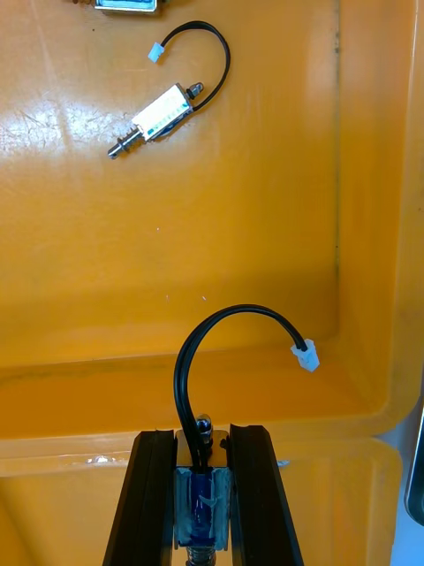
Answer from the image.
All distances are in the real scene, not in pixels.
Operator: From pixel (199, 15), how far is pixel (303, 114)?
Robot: Approx. 7.3 centimeters
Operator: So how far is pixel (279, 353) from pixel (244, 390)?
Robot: Approx. 4.3 centimeters
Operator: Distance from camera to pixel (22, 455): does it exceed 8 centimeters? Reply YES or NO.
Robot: YES
